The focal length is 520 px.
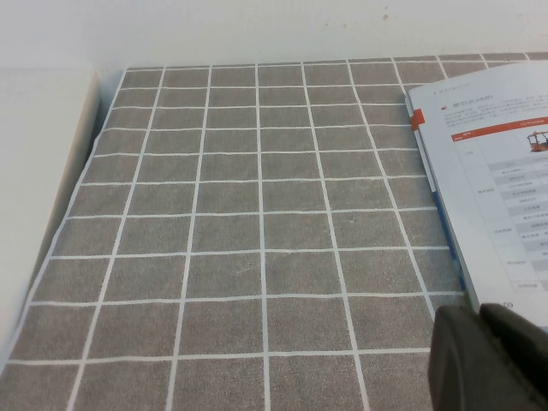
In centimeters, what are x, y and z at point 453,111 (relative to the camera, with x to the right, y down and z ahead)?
(16.0, -8.8, 45.6)

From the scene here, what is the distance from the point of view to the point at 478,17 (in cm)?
55.8

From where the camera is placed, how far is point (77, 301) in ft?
1.021

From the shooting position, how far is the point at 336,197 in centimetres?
38.8

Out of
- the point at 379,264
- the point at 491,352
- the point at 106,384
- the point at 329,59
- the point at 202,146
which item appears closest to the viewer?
the point at 491,352

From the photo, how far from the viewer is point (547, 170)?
376 millimetres

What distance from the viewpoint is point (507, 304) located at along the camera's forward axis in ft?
1.009

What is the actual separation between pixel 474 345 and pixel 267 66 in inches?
20.00

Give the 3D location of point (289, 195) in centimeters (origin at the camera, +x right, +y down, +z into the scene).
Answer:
(1.4, -1.3, 38.9)

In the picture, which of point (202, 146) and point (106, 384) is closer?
point (106, 384)

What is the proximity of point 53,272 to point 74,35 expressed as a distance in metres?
0.312

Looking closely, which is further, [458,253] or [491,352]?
[458,253]

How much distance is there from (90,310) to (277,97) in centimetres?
29.0

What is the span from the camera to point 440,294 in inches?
12.36

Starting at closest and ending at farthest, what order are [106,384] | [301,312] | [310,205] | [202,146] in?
1. [106,384]
2. [301,312]
3. [310,205]
4. [202,146]

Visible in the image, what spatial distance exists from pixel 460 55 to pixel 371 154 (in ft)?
0.763

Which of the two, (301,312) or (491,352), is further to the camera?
(301,312)

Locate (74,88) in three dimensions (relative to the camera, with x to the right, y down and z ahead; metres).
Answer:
(-0.199, -0.126, 0.529)

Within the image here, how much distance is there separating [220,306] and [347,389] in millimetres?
87

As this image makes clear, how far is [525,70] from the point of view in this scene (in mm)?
468

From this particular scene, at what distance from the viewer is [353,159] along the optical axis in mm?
426

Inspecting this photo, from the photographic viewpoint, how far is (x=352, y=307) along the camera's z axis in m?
0.307

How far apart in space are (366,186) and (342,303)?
0.121 meters
